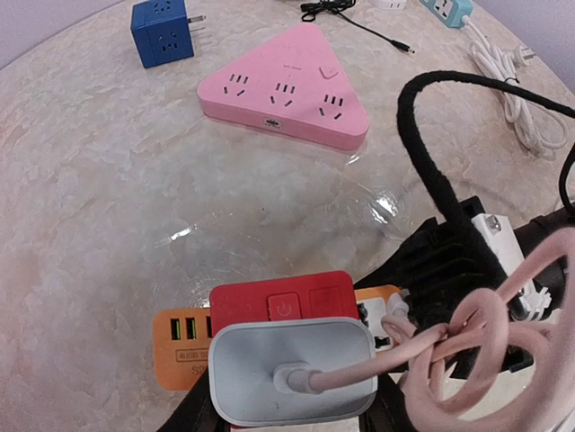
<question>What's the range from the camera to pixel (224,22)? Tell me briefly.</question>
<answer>The camera sees pixel (224,22) at a depth of 0.342 m.</answer>
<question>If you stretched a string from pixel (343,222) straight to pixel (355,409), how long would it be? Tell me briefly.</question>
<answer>The real-world distance between pixel (343,222) and pixel (355,409) is approximately 0.181 m.</answer>
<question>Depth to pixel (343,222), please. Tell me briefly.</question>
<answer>Pixel (343,222) appears at a camera distance of 0.245 m.</answer>
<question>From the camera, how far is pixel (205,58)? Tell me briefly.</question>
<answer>Along the camera's viewing axis, pixel (205,58) is 0.312 m out.</answer>
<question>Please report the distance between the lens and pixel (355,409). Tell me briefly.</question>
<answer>From the viewpoint of this photo, pixel (355,409) is 0.073 m away.</answer>
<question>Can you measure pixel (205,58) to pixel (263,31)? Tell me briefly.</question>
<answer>The actual distance between pixel (205,58) and pixel (263,31) is close to 0.082 m.</answer>
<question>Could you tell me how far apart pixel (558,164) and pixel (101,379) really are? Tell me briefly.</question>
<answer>The distance of pixel (558,164) from pixel (101,379) is about 0.524 m.</answer>
